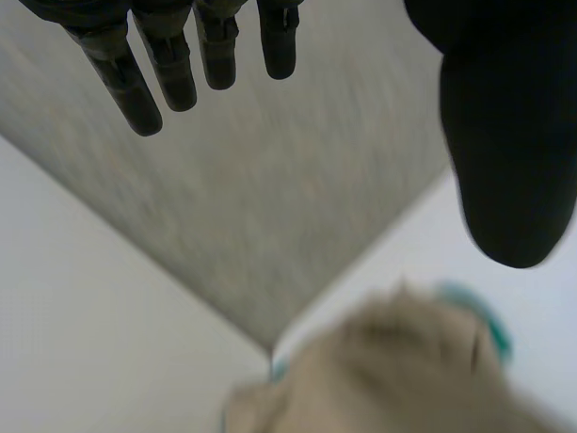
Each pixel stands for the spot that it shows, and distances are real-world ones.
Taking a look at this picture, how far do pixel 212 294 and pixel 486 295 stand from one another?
1.314 feet

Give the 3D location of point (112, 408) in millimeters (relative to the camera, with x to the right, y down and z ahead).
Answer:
(-221, 242, 461)

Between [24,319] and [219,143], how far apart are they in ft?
1.130

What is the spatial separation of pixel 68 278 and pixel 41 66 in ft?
0.996

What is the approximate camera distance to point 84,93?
0.535m

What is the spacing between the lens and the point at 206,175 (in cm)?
57.1

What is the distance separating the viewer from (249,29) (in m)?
0.537

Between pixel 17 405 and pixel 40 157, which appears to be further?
pixel 40 157

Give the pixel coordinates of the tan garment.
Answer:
[403, 374]

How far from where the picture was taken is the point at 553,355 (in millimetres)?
331

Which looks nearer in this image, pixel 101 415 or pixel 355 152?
pixel 101 415

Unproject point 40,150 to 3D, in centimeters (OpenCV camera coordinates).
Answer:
(-36.8, -9.8, 54.4)

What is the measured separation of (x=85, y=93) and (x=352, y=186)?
1.389 ft

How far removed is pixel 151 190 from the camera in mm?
568

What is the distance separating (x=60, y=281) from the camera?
1.646ft

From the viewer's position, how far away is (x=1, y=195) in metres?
0.505

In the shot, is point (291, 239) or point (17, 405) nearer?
point (17, 405)

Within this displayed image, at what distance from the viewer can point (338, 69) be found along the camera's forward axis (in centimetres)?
55.7
